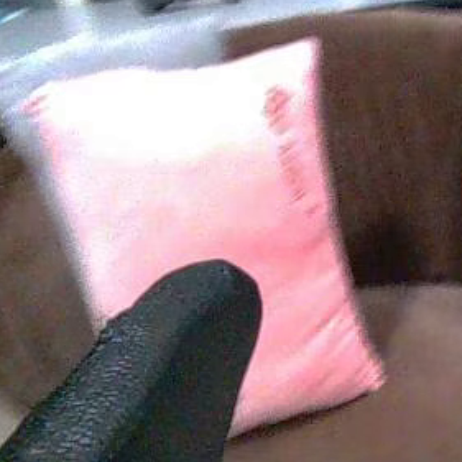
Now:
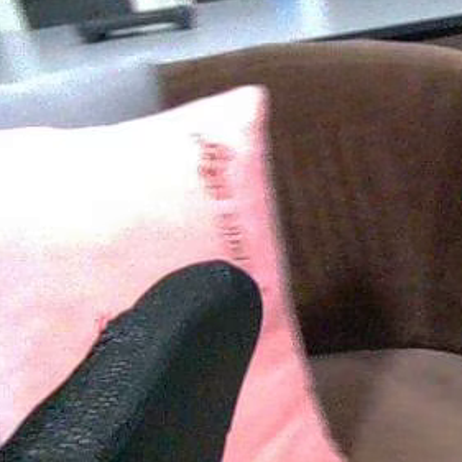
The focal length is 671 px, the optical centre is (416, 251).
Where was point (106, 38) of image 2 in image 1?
[162, 10]
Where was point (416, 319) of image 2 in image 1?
[441, 253]
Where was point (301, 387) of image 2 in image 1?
[342, 294]
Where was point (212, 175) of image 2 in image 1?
[275, 114]
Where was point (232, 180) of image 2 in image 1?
[290, 118]
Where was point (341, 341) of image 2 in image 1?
[373, 275]
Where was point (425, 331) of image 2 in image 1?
[448, 263]
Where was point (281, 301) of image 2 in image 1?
[327, 222]
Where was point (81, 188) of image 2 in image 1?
[170, 120]
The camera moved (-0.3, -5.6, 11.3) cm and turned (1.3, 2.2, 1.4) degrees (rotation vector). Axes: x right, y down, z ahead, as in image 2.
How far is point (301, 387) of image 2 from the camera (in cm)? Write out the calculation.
In image 1: (342, 294)
Lens distortion: small
Without the rotation = (342, 294) rotated by (-1.3, -2.2, -1.4) degrees = (317, 312)
Disparity in y = 312 - 387 = -75 px
Pixels from centre = 312 - 251 = 61 px
Depth = (focal length * move down - pixels from centre * move ahead) / disparity = (671 * (-5.6) - 61 * 11.3) / (-75) = (-3757.6 - 689.3) / (-75) = -4446.9 / (-75) = 59.3 cm
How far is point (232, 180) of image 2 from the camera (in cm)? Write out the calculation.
In image 1: (290, 118)
Lens distortion: small
Without the rotation = (290, 118) rotated by (-1.3, -2.2, -1.4) degrees = (261, 136)
Disparity in y = 136 - 180 = -44 px
Pixels from centre = 136 - 251 = -115 px
Depth = (focal length * move down - pixels from centre * move ahead) / disparity = (671 * (-5.6) - (-115) * 11.3) / (-44) = (-3757.6 - (-1299.5)) / (-44) = -2458.1 / (-44) = 55.9 cm
